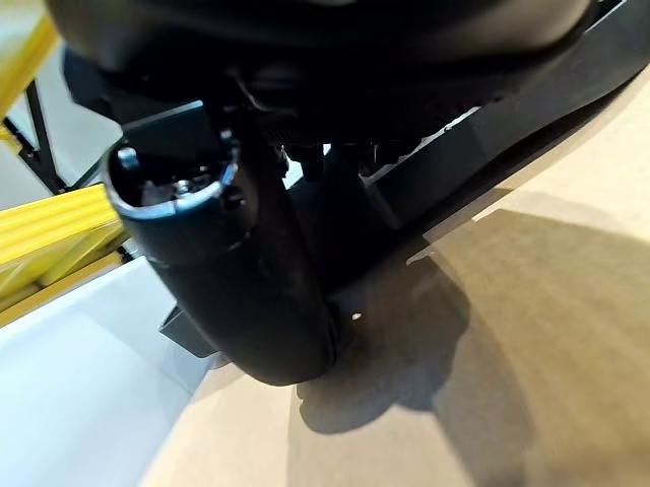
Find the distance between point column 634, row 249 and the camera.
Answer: It's 6.7 centimetres away.
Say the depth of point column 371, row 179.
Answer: 12.3 centimetres.
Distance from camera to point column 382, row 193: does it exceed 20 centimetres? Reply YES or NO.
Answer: NO
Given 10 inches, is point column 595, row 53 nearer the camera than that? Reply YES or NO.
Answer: YES
